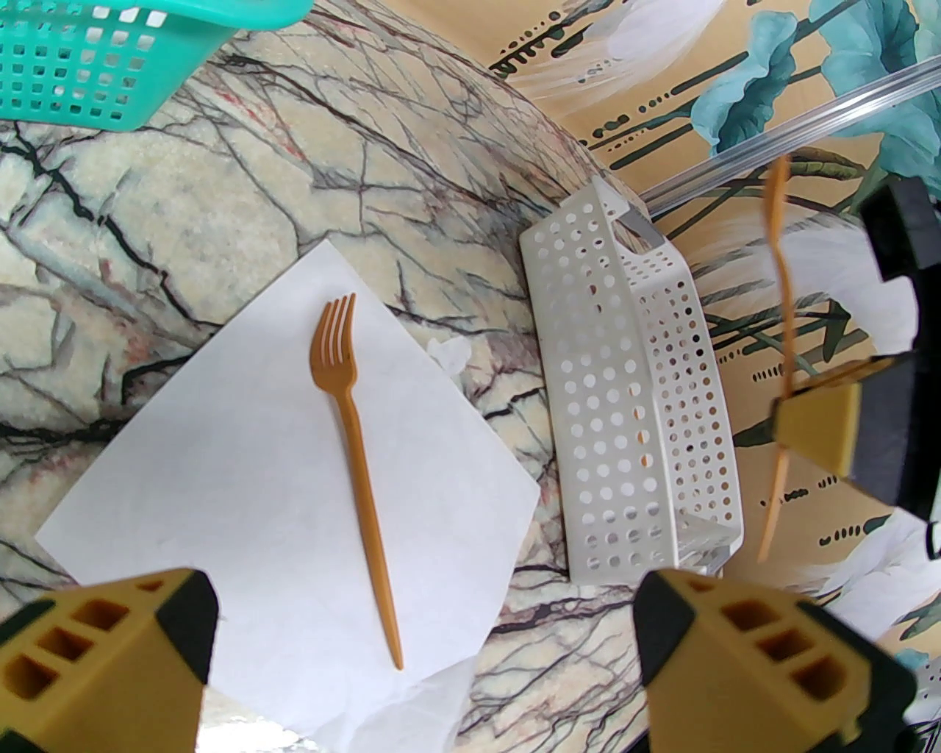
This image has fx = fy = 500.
Distance of the fork from the gripper fingertips in inches? 5.5
Distance of the napkin at (226, 479) from the gripper fingertips in inches? 4.3
